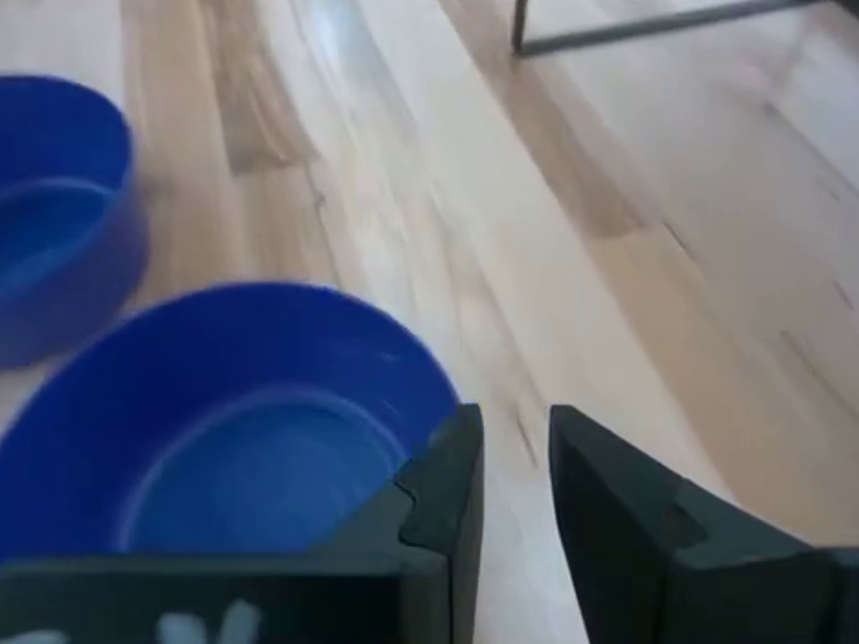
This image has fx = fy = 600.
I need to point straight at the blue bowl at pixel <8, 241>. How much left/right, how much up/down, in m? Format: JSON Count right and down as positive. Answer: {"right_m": -0.193, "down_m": -0.002}
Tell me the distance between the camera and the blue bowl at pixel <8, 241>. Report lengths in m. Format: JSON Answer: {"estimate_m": 0.240}
